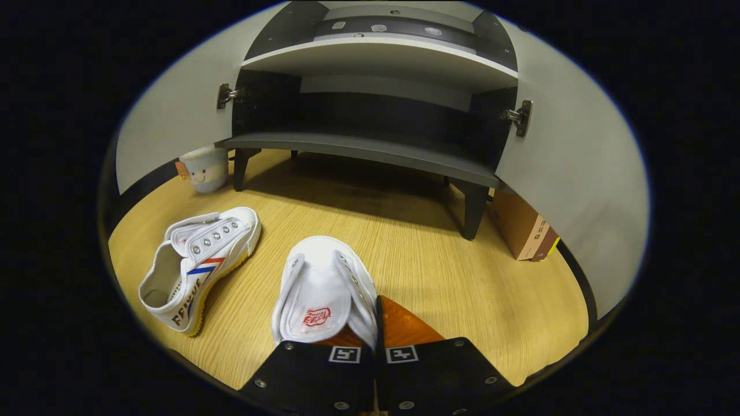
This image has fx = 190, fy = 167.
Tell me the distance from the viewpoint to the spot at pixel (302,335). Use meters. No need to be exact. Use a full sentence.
Measured from the camera, the spot at pixel (302,335) is 0.08 meters away.
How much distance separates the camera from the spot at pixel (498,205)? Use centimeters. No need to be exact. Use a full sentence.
The camera sees the spot at pixel (498,205) at a depth of 34 centimeters.
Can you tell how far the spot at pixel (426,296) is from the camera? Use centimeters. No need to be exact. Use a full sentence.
The distance from the camera to the spot at pixel (426,296) is 19 centimeters.
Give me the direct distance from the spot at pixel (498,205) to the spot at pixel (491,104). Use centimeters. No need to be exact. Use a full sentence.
The distance of the spot at pixel (498,205) from the spot at pixel (491,104) is about 25 centimeters.
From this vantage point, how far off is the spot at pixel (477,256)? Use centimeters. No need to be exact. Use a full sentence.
In camera coordinates, the spot at pixel (477,256) has a depth of 26 centimeters.
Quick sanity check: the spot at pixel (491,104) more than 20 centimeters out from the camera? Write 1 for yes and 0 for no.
1
